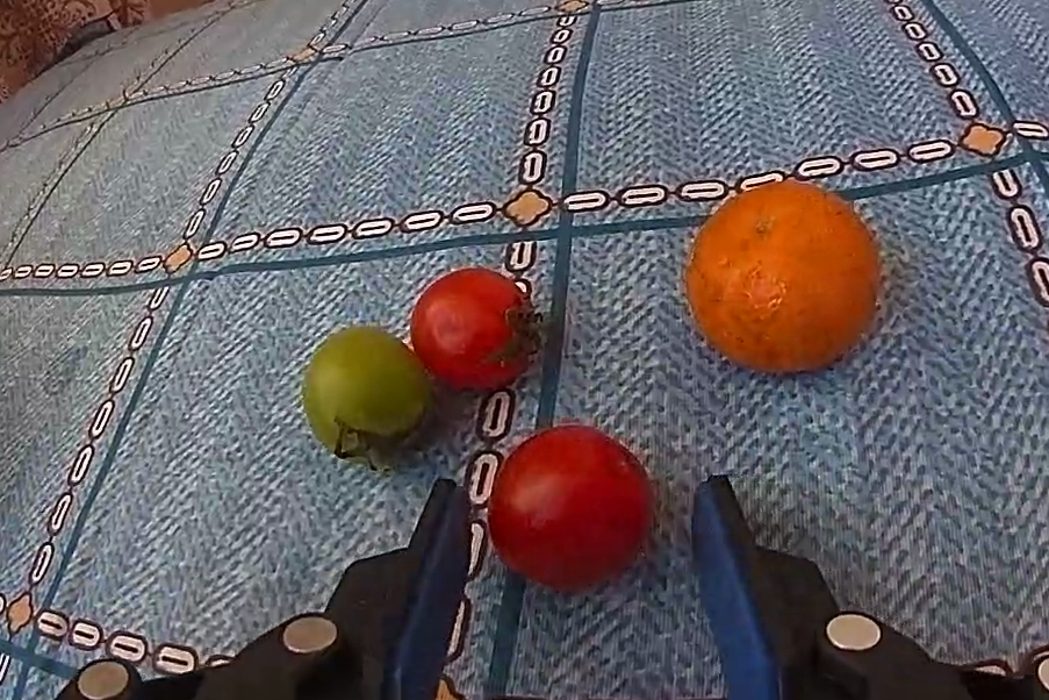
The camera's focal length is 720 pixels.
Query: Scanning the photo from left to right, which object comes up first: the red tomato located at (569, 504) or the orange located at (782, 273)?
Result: the red tomato
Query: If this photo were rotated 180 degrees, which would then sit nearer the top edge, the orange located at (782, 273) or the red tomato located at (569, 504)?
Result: the red tomato
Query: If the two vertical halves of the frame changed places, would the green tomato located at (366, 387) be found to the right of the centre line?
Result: yes
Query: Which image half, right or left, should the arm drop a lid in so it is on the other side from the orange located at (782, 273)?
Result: left
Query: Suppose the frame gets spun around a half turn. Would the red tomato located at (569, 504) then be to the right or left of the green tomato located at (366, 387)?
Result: left
